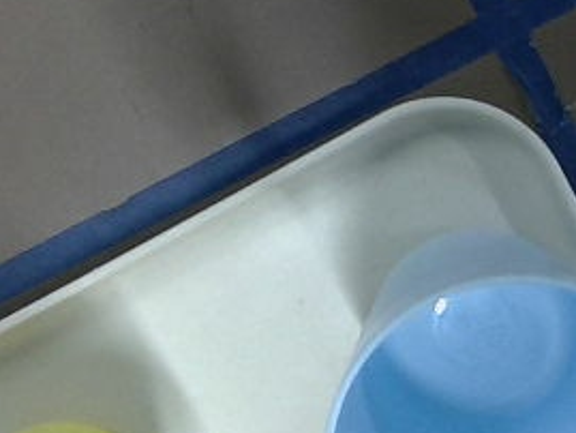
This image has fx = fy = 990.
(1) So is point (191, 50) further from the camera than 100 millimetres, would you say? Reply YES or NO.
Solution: YES
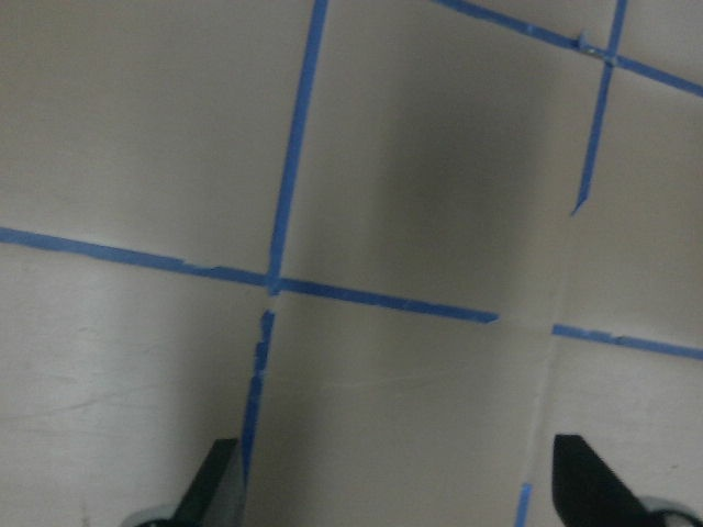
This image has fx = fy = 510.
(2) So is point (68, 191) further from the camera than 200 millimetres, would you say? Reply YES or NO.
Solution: YES
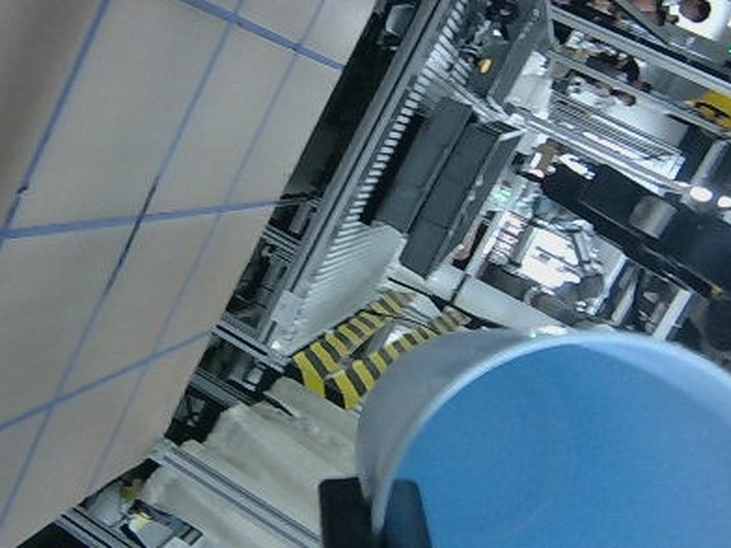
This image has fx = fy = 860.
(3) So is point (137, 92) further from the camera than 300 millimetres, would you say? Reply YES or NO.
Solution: YES
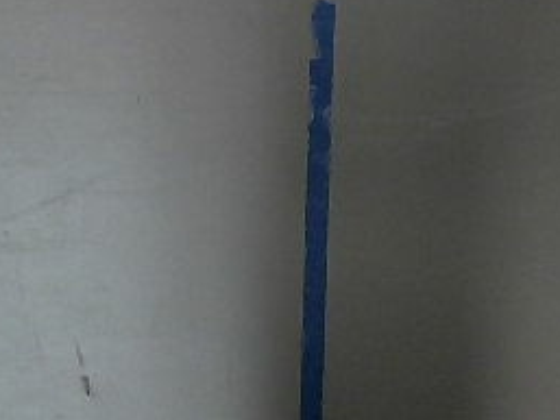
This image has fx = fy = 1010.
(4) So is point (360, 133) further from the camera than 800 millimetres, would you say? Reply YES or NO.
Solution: NO
